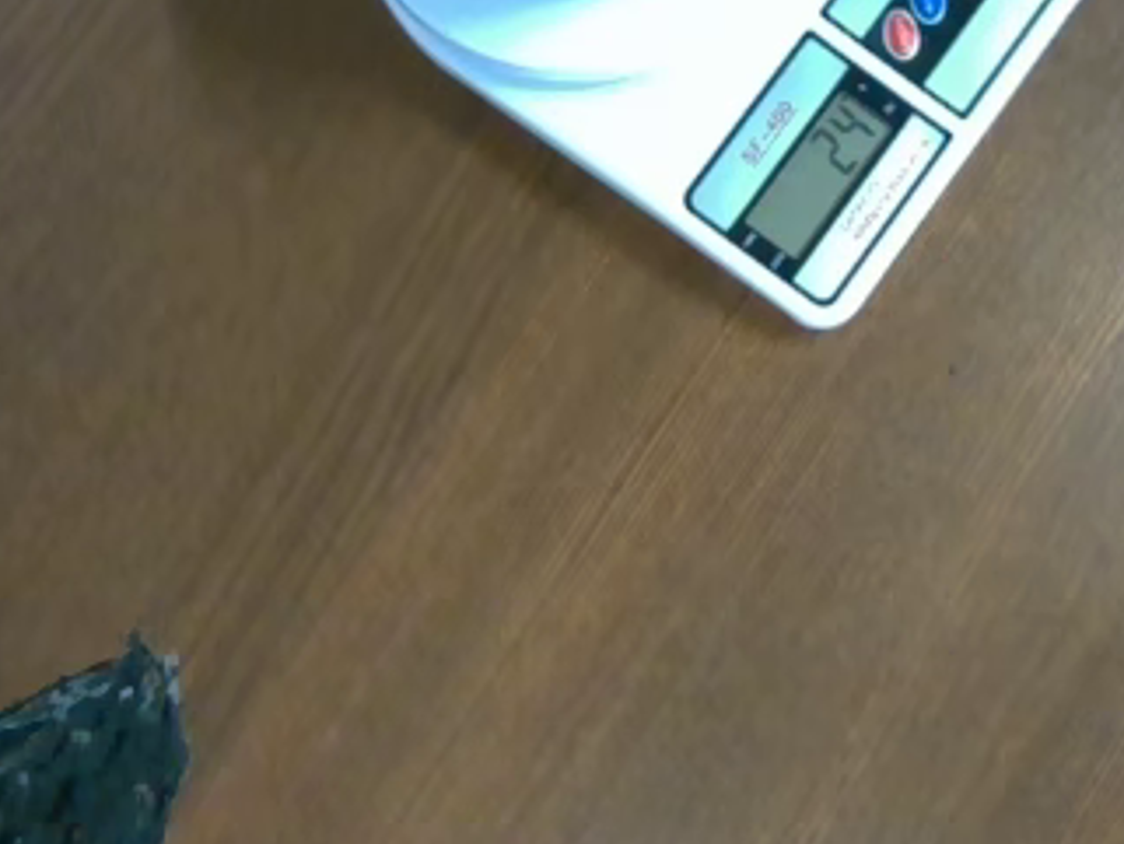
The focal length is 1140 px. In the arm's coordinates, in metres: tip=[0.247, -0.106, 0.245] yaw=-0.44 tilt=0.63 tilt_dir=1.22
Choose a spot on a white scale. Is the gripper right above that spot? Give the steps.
White scale: pixel (768, 85)
Spot straight below the gripper: (778, 586)
Error right in the picture ~ -0.004 m
Error up in the picture ~ 0.151 m
Picture right, in the arm's axes = (cos(yaw), sin(yaw)) = (cos(-0.44), sin(-0.44)) = (0.905, -0.426)
Picture up, in the arm's axes = (-sin(yaw), cos(yaw)) = (0.426, 0.905)
Move = error right * picture right + error up * picture up = -0.004 * (0.905, -0.426) + 0.151 * (0.426, 0.905) = (0.061, 0.138) m
Target = tip + move = (0.247, -0.106) + (0.061, 0.138) = (0.308, 0.032) m
Distance to move = sqrt(0.061**2 + 0.138**2) = 0.151 m
Lined up (within 0.02 m)? 0.151 >= 0.02, so no
